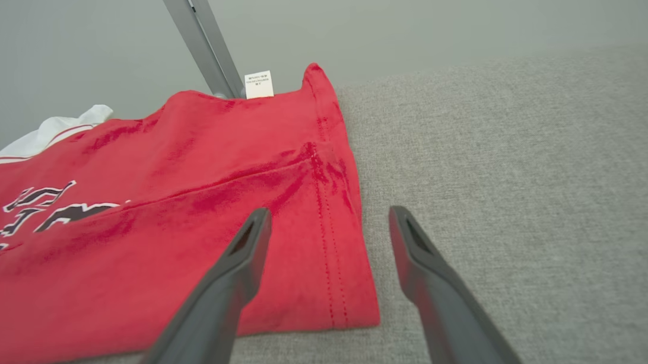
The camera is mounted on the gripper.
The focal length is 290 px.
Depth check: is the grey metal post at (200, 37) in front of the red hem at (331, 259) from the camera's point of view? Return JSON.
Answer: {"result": false}
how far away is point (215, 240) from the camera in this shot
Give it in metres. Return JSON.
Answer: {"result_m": 0.145}
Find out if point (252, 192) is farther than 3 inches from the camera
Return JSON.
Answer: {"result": true}
